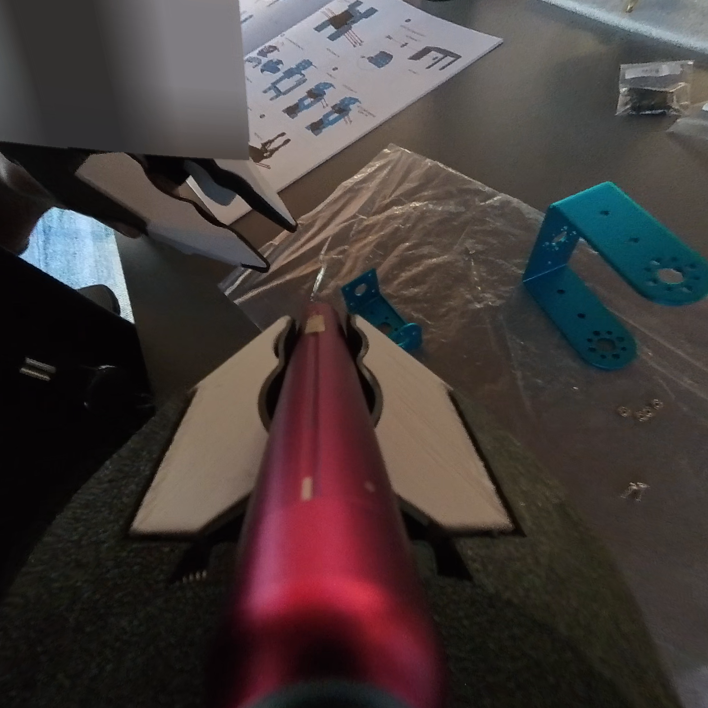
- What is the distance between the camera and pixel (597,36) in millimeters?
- 302 mm.
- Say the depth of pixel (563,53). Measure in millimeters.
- 301 mm.
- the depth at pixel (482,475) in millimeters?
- 74 mm.
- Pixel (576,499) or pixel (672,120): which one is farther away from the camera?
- Pixel (672,120).
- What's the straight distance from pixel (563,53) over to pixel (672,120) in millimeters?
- 107 mm.
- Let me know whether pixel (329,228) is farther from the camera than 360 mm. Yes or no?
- No.
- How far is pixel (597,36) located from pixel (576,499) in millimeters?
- 353 mm.
